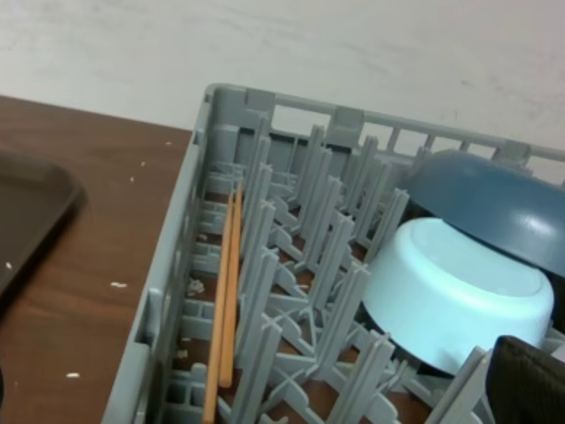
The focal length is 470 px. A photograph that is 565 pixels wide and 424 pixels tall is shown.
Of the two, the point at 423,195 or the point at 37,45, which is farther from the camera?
the point at 37,45

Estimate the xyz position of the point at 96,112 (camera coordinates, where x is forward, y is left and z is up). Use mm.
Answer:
(586, 237, 126)

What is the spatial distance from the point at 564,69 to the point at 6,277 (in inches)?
25.08

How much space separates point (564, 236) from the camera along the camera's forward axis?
0.998 feet

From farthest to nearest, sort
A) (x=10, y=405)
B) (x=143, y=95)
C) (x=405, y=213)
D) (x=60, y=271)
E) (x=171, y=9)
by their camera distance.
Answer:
(x=143, y=95) > (x=171, y=9) > (x=405, y=213) > (x=60, y=271) > (x=10, y=405)

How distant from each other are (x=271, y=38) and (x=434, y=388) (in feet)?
1.368

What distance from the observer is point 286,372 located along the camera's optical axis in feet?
0.978

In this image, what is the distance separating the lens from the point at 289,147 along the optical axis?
0.516m

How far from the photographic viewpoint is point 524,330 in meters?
0.267

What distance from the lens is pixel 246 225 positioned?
0.386 m

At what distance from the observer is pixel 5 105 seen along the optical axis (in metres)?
0.543

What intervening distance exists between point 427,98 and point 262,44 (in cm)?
21.5

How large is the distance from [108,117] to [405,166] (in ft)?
1.189

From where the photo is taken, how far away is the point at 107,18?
53.3 centimetres

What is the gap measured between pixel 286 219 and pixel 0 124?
13.32 inches

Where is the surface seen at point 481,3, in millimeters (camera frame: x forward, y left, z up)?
(549, -225, 237)

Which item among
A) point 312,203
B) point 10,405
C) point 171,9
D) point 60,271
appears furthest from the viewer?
point 171,9

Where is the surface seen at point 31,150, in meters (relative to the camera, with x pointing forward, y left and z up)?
(0.469, 0.260, 0.063)

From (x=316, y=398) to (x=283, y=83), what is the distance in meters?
0.396

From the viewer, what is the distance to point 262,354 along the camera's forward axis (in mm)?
229

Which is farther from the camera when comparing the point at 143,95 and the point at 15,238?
the point at 143,95

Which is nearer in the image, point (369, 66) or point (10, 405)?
point (10, 405)

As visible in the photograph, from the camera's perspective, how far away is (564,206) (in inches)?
12.38
